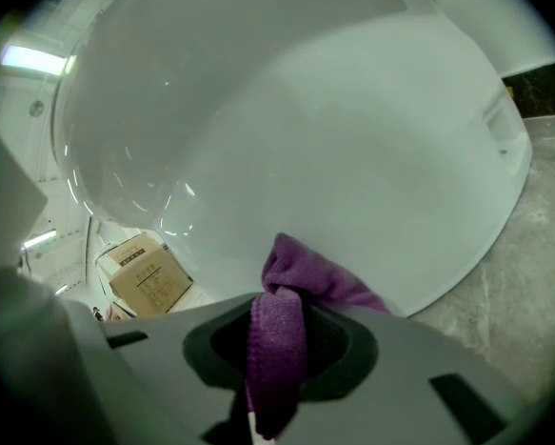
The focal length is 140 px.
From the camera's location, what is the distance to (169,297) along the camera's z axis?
3.052 ft

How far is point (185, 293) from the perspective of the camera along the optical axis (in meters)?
1.072

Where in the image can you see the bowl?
[353, 151]

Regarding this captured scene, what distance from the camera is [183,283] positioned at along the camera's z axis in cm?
112.1

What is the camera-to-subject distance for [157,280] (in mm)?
924

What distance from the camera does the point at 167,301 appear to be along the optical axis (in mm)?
893

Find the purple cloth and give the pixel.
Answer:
[287,313]
